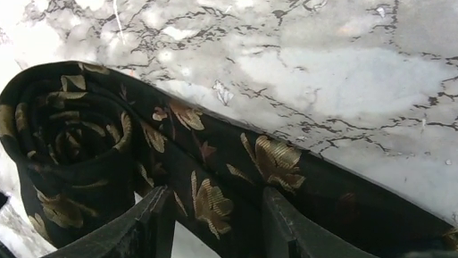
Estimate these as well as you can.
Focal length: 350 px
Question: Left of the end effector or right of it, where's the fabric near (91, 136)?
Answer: Left

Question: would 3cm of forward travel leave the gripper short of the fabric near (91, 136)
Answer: Yes

